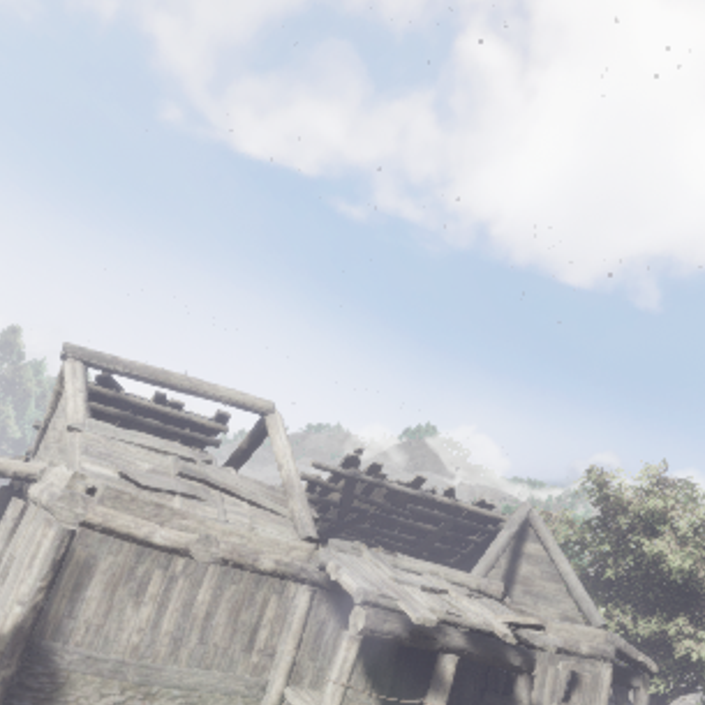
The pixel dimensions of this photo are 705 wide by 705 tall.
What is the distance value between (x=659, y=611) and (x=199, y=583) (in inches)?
715

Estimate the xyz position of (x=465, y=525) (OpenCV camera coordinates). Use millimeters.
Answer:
(3767, 5859, 23615)

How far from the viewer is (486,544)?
2427cm

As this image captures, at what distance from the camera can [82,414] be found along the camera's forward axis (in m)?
15.8

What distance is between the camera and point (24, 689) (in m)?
12.3

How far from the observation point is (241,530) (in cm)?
1450

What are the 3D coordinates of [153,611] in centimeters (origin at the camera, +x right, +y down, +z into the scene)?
(-369, 490, 1345)

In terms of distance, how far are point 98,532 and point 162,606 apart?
180 centimetres

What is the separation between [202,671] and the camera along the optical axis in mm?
13599

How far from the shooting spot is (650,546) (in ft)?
75.2

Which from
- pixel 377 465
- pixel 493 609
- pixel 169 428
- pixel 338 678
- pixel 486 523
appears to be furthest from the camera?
pixel 486 523

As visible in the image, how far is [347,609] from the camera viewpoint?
15225mm

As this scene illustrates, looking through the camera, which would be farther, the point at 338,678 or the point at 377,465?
the point at 377,465

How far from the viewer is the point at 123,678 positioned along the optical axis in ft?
42.5

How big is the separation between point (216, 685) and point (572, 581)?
1113 cm

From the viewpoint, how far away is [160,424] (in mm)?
20051

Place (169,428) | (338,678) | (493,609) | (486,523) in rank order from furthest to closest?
1. (486,523)
2. (169,428)
3. (493,609)
4. (338,678)

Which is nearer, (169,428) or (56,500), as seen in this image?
(56,500)

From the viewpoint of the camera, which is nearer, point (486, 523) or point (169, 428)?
point (169, 428)

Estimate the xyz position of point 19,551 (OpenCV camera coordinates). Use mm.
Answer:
(-6373, 3960, 14391)

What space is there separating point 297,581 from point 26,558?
4980 mm

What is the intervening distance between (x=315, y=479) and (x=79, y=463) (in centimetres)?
857

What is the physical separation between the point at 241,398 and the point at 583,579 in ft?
59.4
